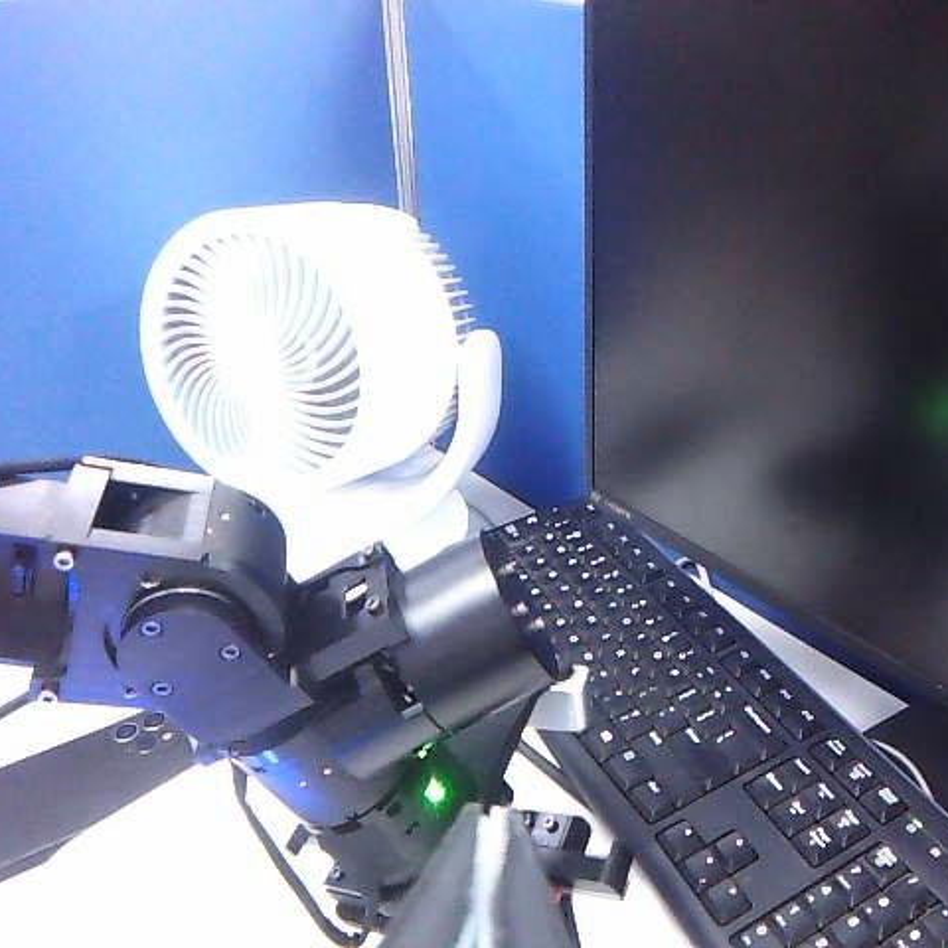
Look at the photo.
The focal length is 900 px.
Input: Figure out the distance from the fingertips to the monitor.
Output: around 30.2 centimeters
